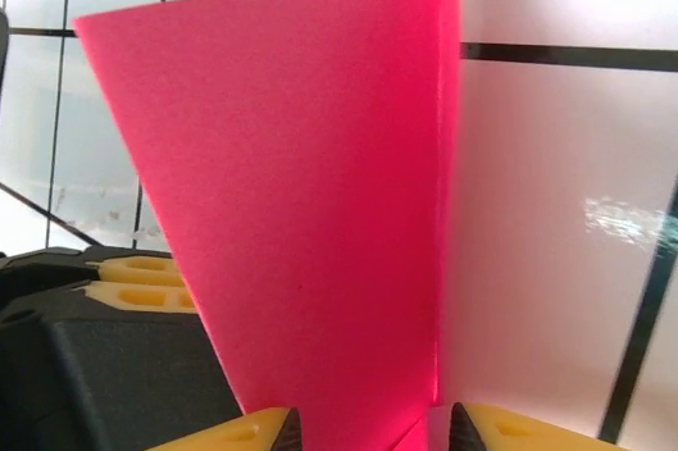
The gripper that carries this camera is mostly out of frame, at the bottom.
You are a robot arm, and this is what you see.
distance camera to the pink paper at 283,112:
8.6 centimeters
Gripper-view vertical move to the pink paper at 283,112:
up
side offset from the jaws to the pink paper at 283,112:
left by 1.6 centimeters
